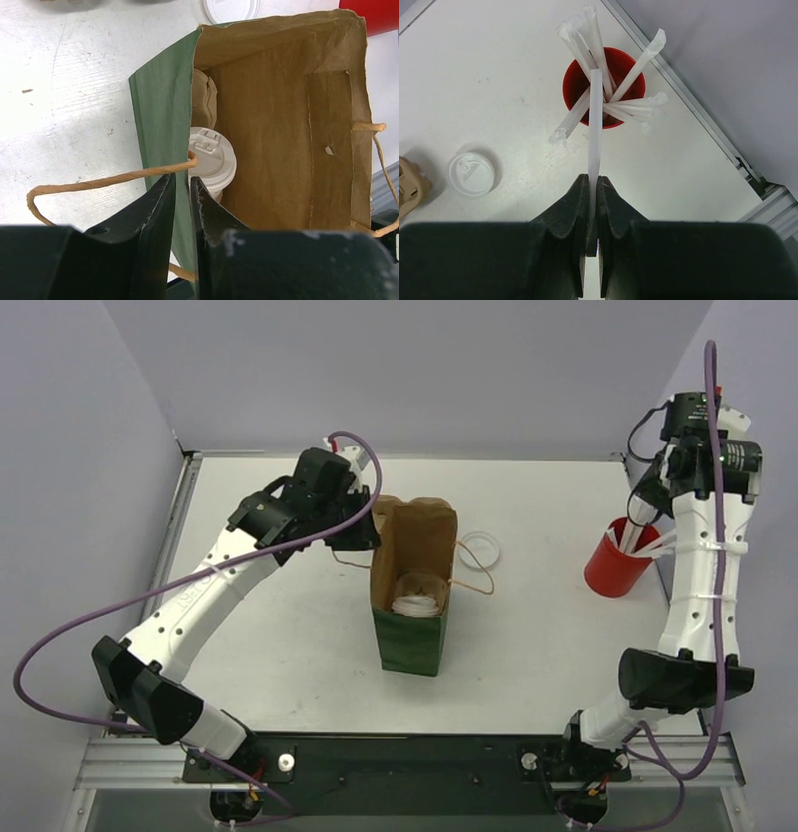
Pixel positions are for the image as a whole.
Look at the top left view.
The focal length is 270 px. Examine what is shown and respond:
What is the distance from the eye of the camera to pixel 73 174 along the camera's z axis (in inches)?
14.34

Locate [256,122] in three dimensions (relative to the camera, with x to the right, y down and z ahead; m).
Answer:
(0.066, -0.032, 0.315)

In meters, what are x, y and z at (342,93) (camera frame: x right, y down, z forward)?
(0.106, -0.042, 0.203)

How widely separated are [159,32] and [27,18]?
0.167 metres

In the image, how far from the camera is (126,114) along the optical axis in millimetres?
381

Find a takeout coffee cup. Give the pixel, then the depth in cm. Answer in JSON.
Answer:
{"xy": [212, 161], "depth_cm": 31.6}

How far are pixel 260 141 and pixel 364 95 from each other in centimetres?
13.3

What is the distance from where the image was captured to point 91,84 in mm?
357

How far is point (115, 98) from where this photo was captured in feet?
1.219

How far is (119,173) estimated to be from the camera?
0.389 meters

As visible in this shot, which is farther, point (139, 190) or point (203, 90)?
point (139, 190)

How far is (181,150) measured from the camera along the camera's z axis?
0.601 feet

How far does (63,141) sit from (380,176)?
2.178 ft

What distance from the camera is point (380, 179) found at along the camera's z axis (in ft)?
2.063

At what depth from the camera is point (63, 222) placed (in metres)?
0.368

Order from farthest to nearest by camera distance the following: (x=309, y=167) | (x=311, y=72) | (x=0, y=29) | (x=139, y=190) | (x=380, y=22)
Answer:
1. (x=380, y=22)
2. (x=139, y=190)
3. (x=0, y=29)
4. (x=309, y=167)
5. (x=311, y=72)

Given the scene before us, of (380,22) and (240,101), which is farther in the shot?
(380,22)

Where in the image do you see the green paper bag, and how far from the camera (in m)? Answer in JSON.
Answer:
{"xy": [159, 112], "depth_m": 0.234}

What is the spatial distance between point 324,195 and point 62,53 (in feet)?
1.126
